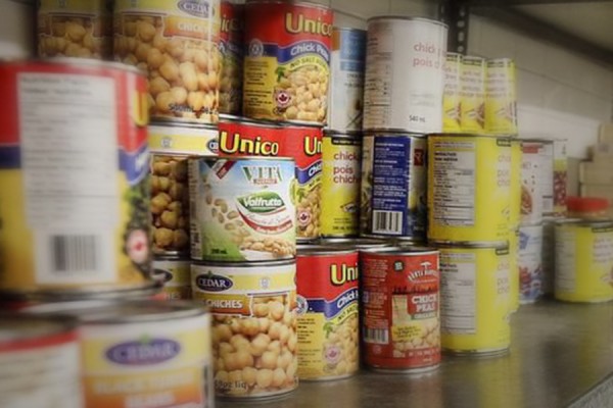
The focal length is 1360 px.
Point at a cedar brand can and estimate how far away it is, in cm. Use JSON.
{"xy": [251, 325], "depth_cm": 113.9}
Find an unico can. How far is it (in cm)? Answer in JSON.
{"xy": [327, 312], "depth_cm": 123.4}
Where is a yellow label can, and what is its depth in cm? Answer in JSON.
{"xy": [340, 185], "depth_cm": 137.8}
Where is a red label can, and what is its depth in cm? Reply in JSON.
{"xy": [401, 308], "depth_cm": 126.0}
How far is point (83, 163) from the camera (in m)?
0.944
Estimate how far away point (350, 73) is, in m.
1.384
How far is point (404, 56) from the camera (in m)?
1.357
